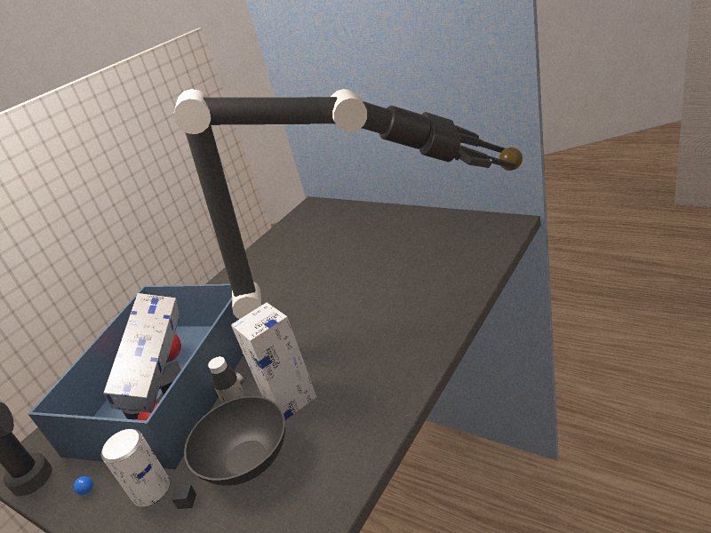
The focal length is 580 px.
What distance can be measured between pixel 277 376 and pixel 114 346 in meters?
0.439

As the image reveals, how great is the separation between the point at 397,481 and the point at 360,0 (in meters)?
1.508

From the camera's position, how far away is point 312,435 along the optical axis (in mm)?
1003

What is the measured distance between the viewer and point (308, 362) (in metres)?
1.162

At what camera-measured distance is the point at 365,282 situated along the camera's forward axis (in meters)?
1.355

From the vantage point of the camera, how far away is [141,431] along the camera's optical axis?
3.159 ft

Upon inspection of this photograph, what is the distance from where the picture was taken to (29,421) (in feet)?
4.602

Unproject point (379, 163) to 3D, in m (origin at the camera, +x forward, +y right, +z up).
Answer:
(1.593, 0.067, 0.282)

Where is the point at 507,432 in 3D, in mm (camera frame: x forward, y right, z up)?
(1969, 518, -563)

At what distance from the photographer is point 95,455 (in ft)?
3.461

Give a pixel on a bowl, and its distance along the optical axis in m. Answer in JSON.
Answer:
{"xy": [235, 441], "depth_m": 1.024}

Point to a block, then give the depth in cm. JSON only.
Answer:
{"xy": [184, 497], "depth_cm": 92.3}

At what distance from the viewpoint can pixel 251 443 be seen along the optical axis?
1.013 meters

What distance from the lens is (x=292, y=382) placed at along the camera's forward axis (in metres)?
1.028

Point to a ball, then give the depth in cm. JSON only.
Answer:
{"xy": [511, 157], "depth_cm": 104.9}

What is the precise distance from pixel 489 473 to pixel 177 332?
1174 millimetres

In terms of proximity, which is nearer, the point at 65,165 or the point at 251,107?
the point at 251,107

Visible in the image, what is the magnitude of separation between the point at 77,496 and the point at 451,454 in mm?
1337

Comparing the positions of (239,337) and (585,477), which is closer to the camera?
(239,337)

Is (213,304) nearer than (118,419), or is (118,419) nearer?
(118,419)
